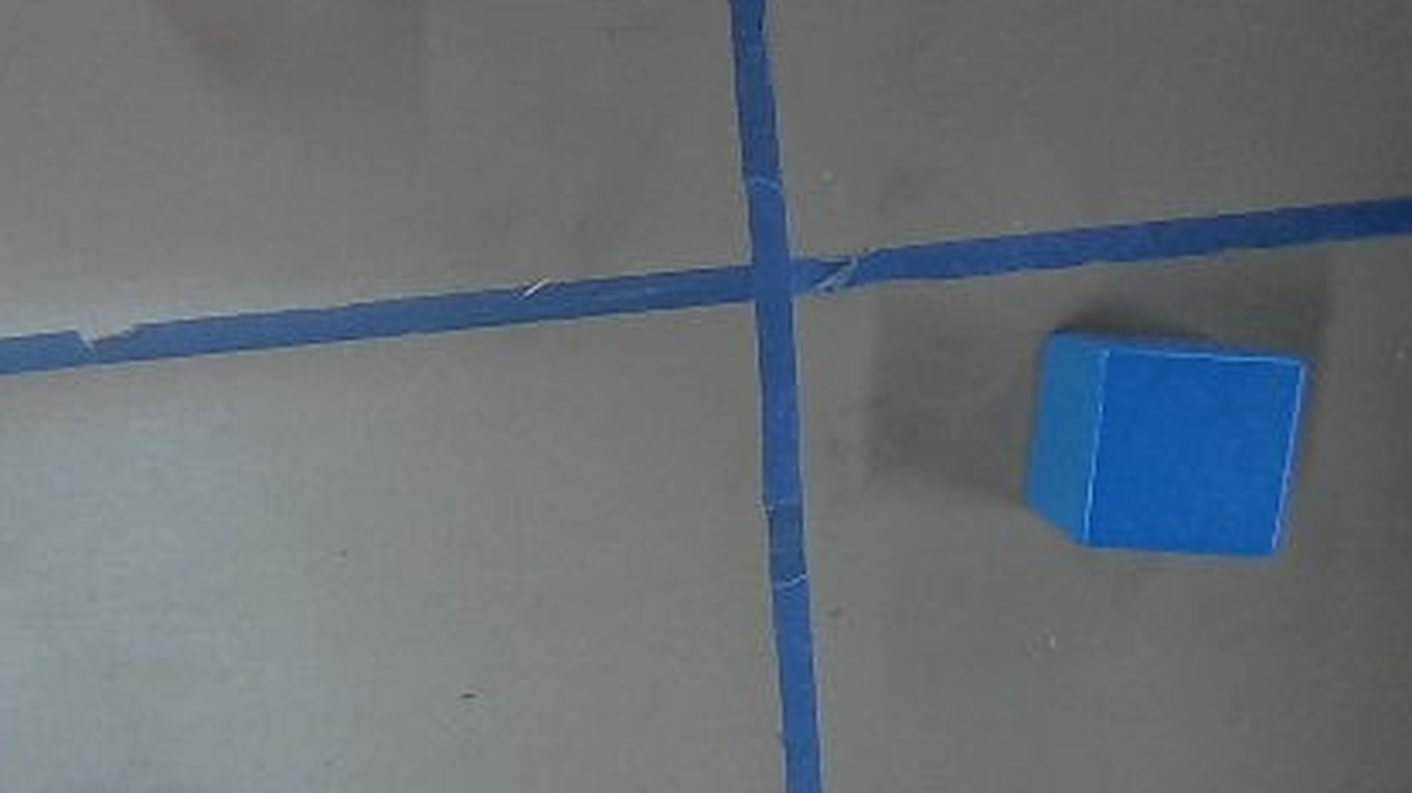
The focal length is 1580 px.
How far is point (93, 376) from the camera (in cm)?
43.9
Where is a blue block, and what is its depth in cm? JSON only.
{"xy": [1165, 437], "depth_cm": 38.0}
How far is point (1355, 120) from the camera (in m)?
0.411
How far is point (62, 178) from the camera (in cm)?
42.9
